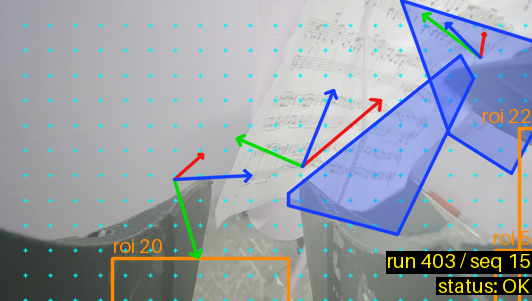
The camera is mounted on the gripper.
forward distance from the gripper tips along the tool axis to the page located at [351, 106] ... 78 mm.
